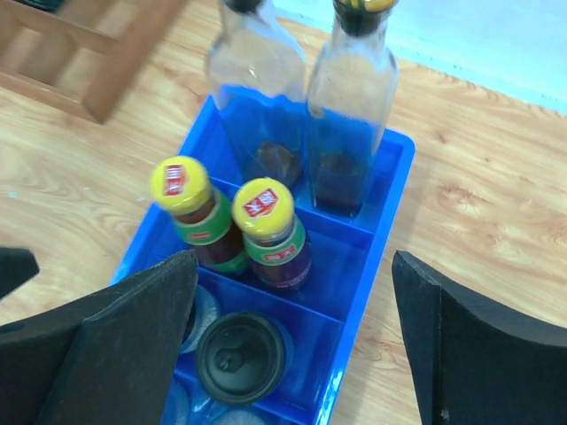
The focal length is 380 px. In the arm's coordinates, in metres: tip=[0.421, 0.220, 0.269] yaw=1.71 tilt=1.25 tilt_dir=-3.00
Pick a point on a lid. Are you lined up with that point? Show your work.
Lid: pixel (240, 354)
Going straight down, the gripper lands at: (303, 322)
Offset right in the image ≈ -0.040 m
Offset up in the image ≈ -0.033 m
Image right, in the arm's axes = (cos(yaw), sin(yaw)) = (cos(1.71), sin(1.71)) = (-0.139, 0.990)
Image up, in the arm's axes = (-sin(yaw), cos(yaw)) = (-0.990, -0.139)
Move = offset right × image right + offset up × image up = -0.040 × (-0.139, 0.990) + (-0.033) × (-0.990, -0.139) = (0.038, -0.035) m
New position = tip + move = (0.421, 0.220) + (0.038, -0.035) = (0.459, 0.185) m
Distance to move = √(0.038² + (-0.035)²) = 0.052 m
Lined up (within 0.02 m)? 0.052 ≥ 0.02, so no
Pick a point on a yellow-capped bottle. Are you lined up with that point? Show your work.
Yellow-capped bottle: pixel (185, 194)
Going straight down, the gripper lands at: (303, 322)
Offset right in the image ≈ -0.062 m
Offset up in the image ≈ 0.049 m
Image right, in the arm's axes = (cos(yaw), sin(yaw)) = (cos(1.71), sin(1.71)) = (-0.139, 0.990)
Image up, in the arm's axes = (-sin(yaw), cos(yaw)) = (-0.990, -0.139)
Move = offset right × image right + offset up × image up = -0.062 × (-0.139, 0.990) + 0.049 × (-0.990, -0.139) = (-0.040, -0.068) m
New position = tip + move = (0.421, 0.220) + (-0.040, -0.068) = (0.381, 0.152) m
Distance to move = √((-0.040)² + (-0.068)²) = 0.079 m
Lined up (within 0.02 m)? 0.079 ≥ 0.02, so no
